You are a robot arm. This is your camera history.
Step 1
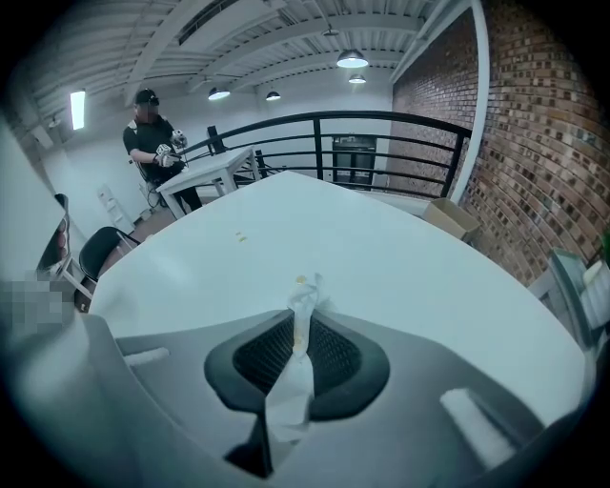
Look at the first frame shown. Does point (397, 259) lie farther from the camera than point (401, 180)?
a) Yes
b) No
b
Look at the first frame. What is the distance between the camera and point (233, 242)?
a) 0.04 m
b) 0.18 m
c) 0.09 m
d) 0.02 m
b
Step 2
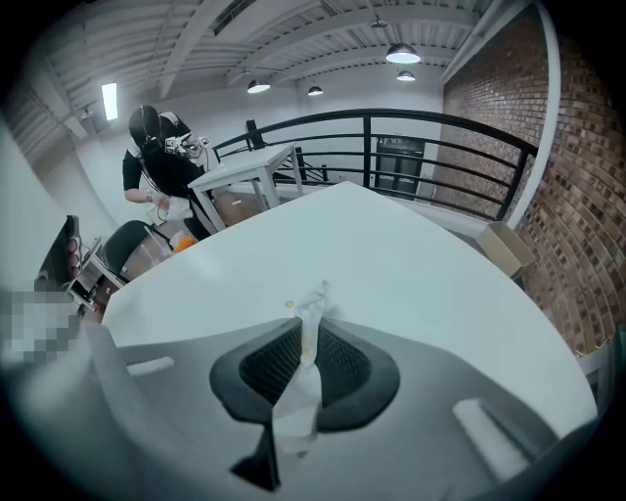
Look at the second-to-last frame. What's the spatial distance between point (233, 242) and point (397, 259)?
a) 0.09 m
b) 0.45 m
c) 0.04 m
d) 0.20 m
d
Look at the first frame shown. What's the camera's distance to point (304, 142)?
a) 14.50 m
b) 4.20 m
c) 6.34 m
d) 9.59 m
b
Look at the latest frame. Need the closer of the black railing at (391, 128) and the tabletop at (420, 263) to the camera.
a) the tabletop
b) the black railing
a
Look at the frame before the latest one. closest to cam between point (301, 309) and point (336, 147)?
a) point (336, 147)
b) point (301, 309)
b
